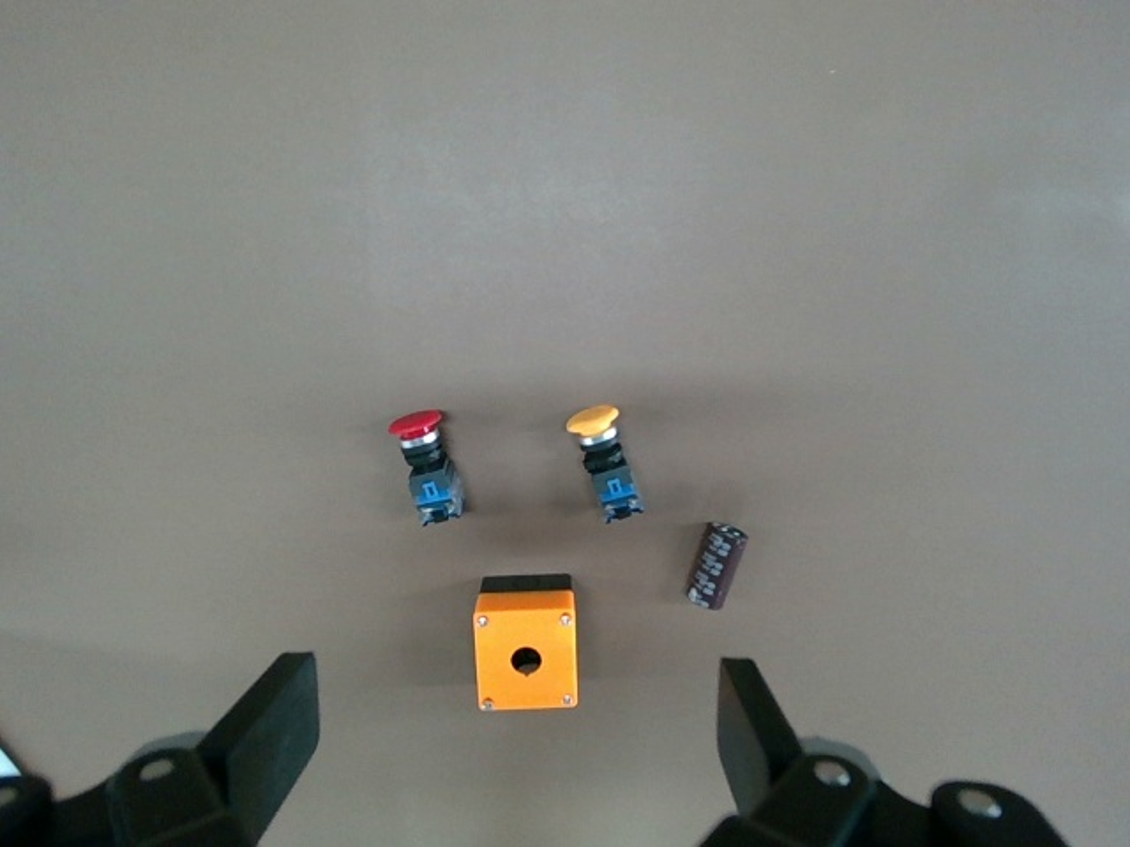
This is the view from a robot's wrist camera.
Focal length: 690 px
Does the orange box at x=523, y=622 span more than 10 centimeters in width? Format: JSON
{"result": false}
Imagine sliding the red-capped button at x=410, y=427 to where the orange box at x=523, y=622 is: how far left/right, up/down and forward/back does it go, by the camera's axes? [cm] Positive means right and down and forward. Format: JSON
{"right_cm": 7.9, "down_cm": 13.8, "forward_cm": 0.3}
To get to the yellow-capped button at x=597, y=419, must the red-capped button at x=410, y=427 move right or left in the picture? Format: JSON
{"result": "right"}
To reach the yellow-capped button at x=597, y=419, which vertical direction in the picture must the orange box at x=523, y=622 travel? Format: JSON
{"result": "up"}
